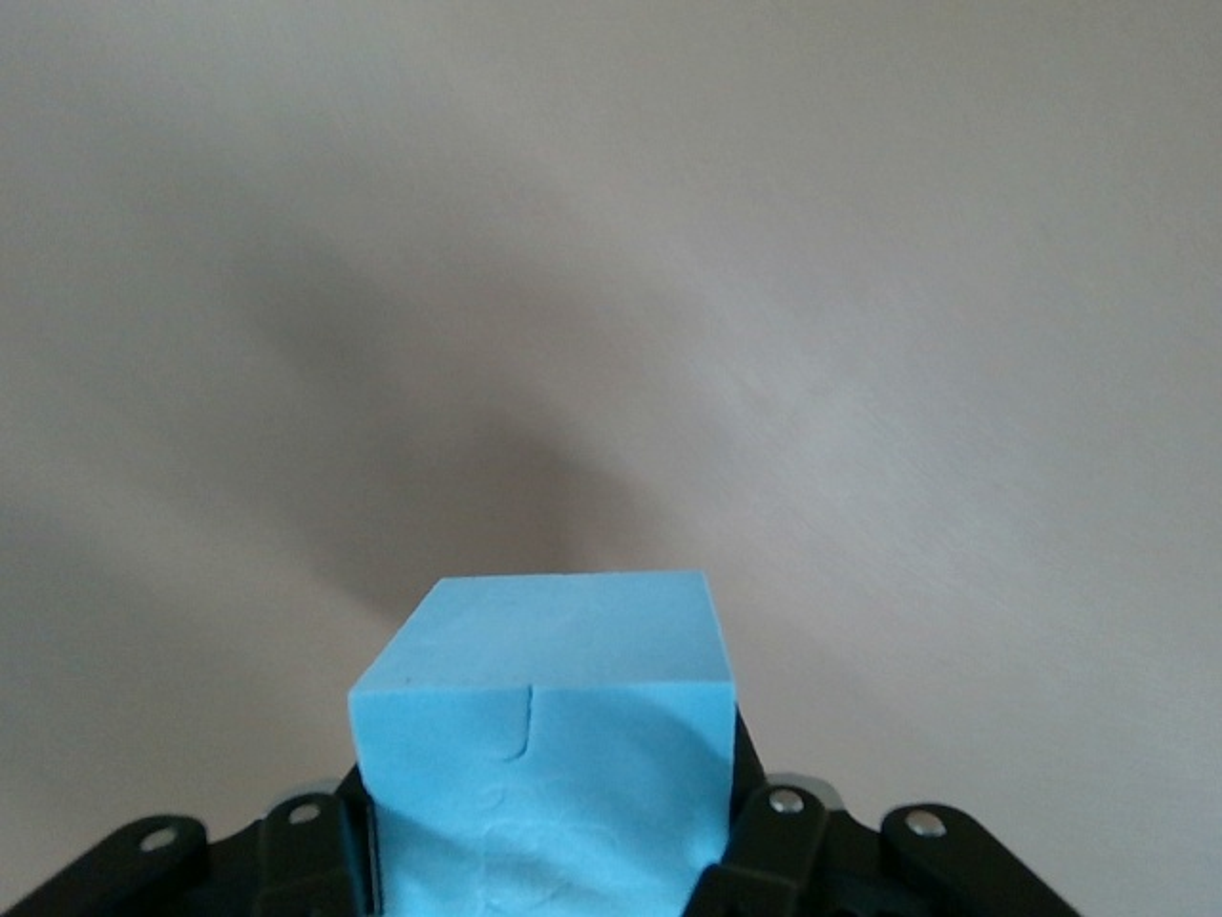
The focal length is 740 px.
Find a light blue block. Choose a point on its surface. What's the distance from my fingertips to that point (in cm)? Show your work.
Where the fingertips would meet: at (566, 730), depth ≈ 16.4 cm
Light blue block: at (545, 717), depth ≈ 11.7 cm
Ahead = object depth - fingertip depth = 11.7 - 16.4 = -4.7 cm
Right of the fingertips ≈ 0.0 cm
Down from the fingertips ≈ -1.9 cm
Straight-line distance = √(ahead² + right² + down²) = √((-4.7)² + 0.0² + (-1.9)²) = 5.1 cm
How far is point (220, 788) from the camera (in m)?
0.262
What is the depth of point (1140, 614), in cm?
24.7
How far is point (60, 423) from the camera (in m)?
0.242
